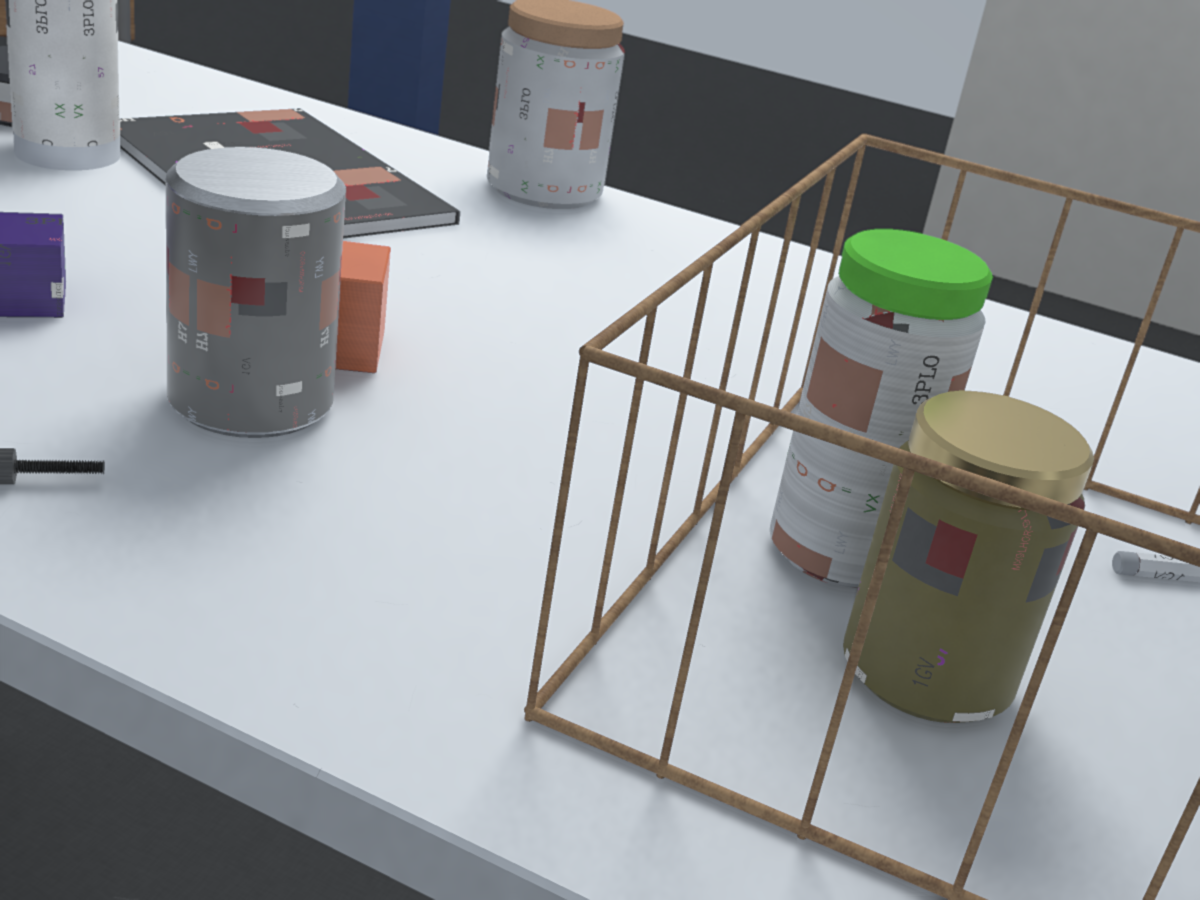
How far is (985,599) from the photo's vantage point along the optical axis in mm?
472

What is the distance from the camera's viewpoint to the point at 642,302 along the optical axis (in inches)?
17.38

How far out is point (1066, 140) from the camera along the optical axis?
3381 millimetres

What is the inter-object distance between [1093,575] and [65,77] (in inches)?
25.41

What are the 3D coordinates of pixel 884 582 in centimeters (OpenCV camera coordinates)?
(10.1, 4.7, 49.3)

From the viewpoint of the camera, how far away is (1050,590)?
0.484 meters

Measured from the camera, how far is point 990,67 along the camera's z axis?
11.131 ft

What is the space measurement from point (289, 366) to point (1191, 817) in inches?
15.38

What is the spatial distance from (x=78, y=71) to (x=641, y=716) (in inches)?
22.73

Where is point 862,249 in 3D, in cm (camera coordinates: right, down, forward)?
(10.0, -7.6, 52.7)

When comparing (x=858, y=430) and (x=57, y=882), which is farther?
(x=57, y=882)

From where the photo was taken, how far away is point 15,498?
1.785 ft

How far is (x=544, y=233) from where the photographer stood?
0.887 m

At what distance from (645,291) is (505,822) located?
0.452 meters

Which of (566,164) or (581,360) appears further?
(566,164)

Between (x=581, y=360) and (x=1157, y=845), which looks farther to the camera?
(x=1157, y=845)

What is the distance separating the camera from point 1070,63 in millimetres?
3310
